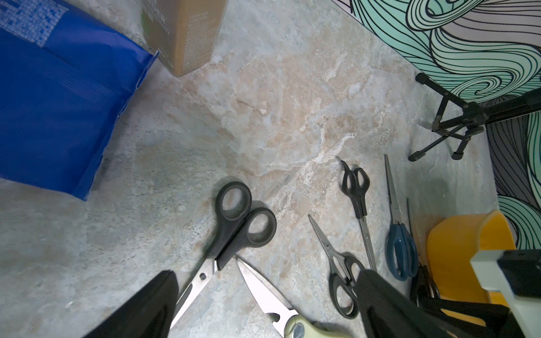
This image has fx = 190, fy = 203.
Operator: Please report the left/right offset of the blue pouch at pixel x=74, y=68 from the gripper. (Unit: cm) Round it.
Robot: 12cm to the left
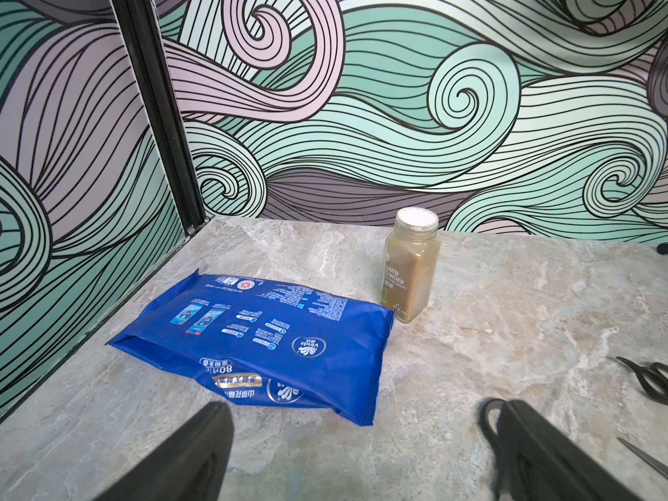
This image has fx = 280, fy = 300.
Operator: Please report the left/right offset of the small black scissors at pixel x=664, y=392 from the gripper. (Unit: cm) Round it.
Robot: 27cm to the right
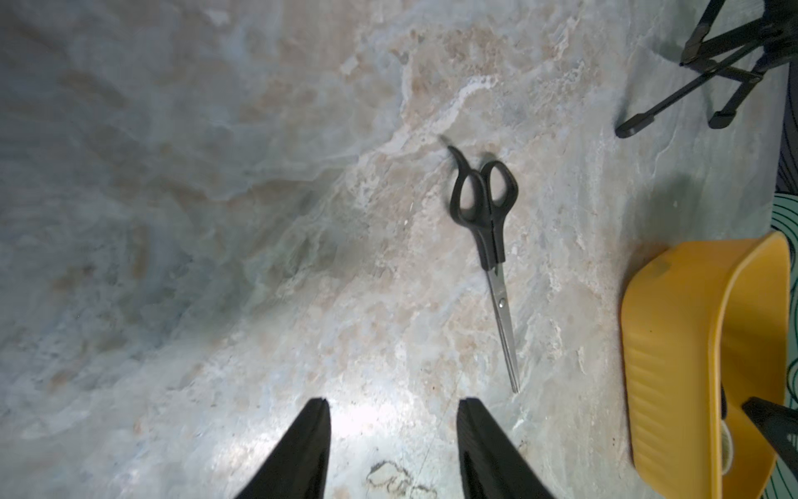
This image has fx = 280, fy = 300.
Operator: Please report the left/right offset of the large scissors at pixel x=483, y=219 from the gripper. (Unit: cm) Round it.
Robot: 5cm to the right
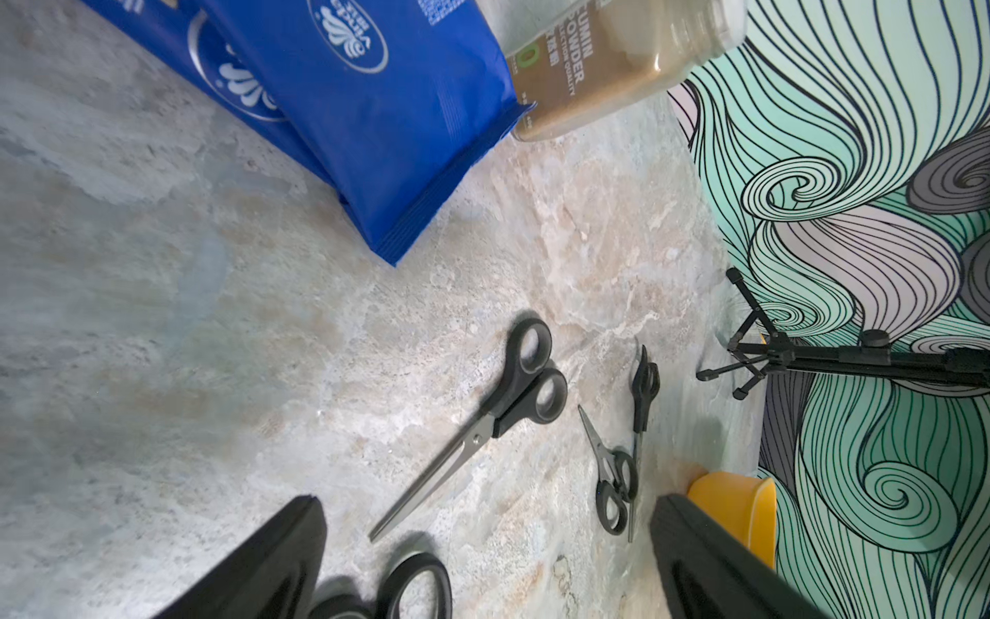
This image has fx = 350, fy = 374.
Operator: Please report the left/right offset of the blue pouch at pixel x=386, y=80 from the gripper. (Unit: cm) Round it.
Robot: 4cm to the left
